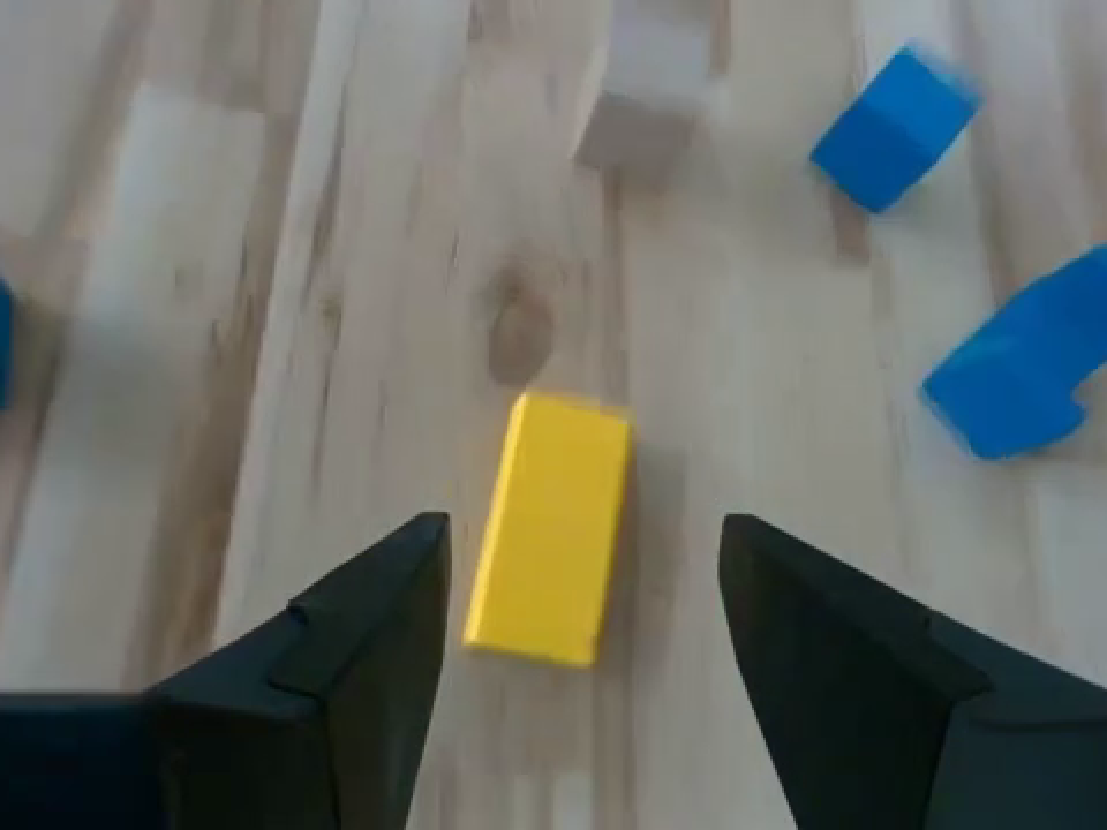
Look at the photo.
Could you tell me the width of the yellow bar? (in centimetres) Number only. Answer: 3.0
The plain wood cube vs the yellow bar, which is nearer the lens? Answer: yellow bar
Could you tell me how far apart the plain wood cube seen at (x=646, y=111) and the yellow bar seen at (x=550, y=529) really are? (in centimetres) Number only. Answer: 11.5
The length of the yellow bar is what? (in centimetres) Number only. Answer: 6.2
